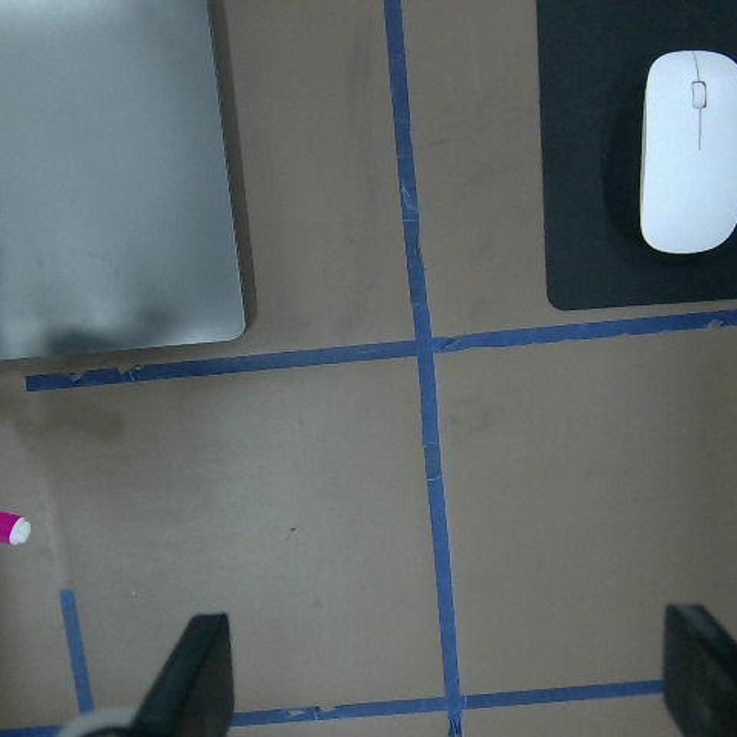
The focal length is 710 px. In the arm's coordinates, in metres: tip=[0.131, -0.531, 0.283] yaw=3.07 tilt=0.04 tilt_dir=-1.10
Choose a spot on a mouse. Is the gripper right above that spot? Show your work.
Mouse: pixel (696, 100)
Spot straight below the gripper: (419, 423)
Gap right in the image: about 0.154 m
Gap up in the image: about 0.184 m
Image right, in the arm's axes = (cos(yaw), sin(yaw)) = (cos(3.07), sin(3.07)) = (-0.997, 0.072)
Image up, in the arm's axes = (-sin(yaw), cos(yaw)) = (-0.072, -0.997)
Move = gap right * image right + gap up * image up = 0.154 * (-0.997, 0.072) + 0.184 * (-0.072, -0.997) = (-0.167, -0.172) m
Goal = tip + move = (0.131, -0.531) + (-0.167, -0.172) = (-0.036, -0.703) m
Distance to move = sqrt((-0.167)^2 + (-0.172)^2) = 0.240 m
Lined up (within 0.02 m)? 0.240 >= 0.02, so no
